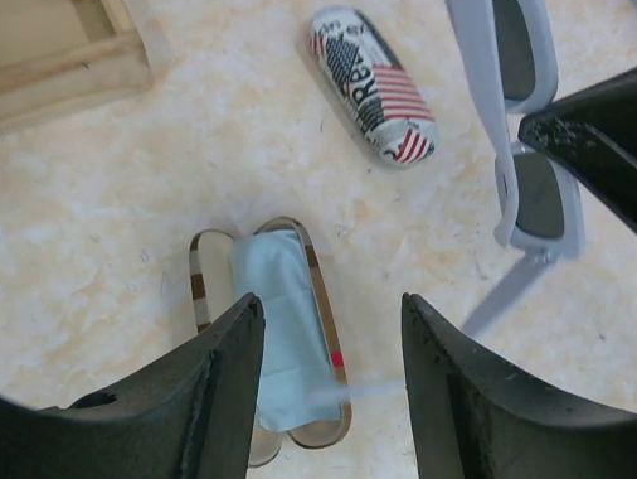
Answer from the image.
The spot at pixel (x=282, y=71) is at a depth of 44 centimeters.
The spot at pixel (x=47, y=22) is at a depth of 41 centimeters.
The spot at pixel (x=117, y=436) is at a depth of 5 centimeters.
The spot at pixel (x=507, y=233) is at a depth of 26 centimeters.
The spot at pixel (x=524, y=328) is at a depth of 41 centimeters.
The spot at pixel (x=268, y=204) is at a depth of 40 centimeters.
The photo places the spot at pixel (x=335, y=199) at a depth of 41 centimeters.
